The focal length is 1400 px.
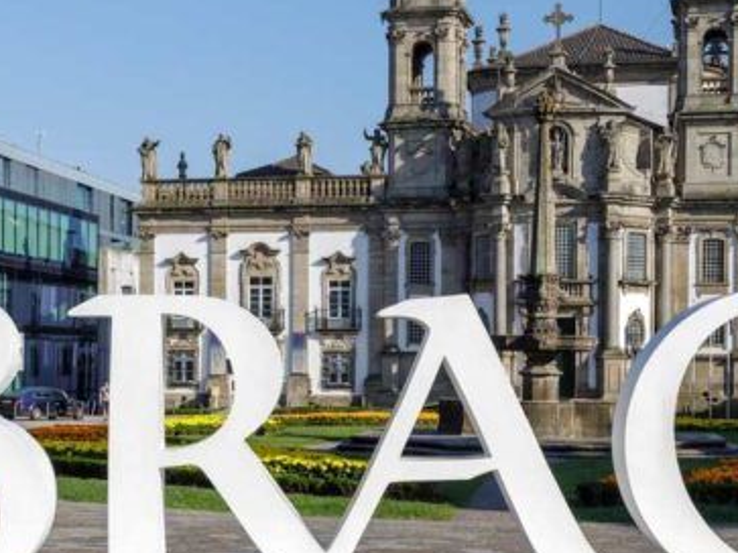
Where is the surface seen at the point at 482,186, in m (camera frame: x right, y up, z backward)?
(4.70, 3.74, -57.78)

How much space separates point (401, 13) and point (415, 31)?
0.99 m

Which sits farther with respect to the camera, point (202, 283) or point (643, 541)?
point (202, 283)

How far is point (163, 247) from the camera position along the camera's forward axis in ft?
206

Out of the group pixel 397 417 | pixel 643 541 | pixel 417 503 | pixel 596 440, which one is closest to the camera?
pixel 397 417

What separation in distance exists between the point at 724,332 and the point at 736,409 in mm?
3435

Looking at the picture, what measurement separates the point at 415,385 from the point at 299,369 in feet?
163

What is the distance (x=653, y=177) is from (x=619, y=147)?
1916 mm

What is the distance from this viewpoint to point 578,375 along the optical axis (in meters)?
54.6

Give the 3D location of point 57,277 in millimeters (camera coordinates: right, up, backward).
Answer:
(-16041, -97, -75101)

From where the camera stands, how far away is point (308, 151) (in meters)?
62.6

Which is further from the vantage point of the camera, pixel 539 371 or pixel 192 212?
pixel 192 212

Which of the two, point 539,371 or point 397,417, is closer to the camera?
point 397,417

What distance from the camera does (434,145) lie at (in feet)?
194

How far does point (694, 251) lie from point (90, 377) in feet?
124

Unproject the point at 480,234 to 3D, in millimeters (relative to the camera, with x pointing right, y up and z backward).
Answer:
(4570, 1712, -57170)

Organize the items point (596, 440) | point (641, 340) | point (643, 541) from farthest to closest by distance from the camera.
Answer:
1. point (641, 340)
2. point (596, 440)
3. point (643, 541)

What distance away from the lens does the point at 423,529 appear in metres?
16.8

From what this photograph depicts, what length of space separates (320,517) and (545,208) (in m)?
17.6

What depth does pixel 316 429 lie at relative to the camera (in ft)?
135

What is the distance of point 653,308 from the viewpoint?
55120 millimetres

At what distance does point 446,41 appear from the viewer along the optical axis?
59.5 m

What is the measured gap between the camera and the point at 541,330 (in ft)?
107
